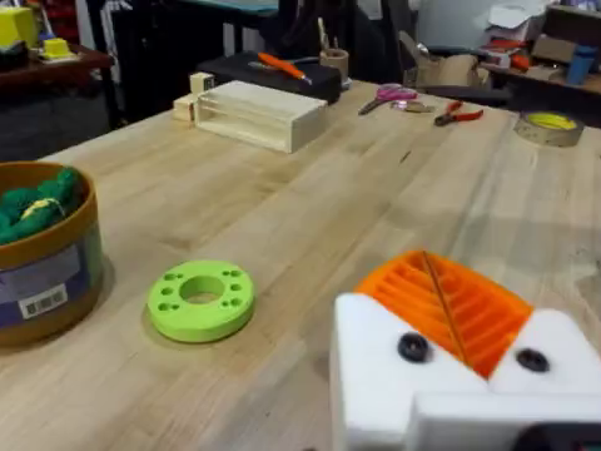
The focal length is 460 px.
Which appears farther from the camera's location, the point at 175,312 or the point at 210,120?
the point at 210,120

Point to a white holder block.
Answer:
[383,375]

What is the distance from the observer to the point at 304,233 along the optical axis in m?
0.503

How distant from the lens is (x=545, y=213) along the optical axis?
22.18 inches

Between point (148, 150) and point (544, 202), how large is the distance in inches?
21.66

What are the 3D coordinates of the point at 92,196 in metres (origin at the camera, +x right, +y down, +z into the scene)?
(-0.161, -0.023, 0.359)

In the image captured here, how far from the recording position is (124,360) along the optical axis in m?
0.351

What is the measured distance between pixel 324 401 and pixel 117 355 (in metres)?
0.163

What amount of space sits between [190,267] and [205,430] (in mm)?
153

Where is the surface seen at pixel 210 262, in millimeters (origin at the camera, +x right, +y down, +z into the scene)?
(-82, 34, 421)

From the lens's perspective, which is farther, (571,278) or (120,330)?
(571,278)

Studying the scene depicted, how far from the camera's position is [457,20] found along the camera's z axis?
2.289 metres

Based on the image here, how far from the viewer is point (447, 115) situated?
0.826m

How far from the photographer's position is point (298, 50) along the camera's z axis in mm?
1606

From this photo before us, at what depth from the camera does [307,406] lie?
0.321 m

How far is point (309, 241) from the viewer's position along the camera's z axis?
49.2 centimetres

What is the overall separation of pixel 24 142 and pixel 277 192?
272.9 cm

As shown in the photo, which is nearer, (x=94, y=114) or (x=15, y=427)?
(x=15, y=427)
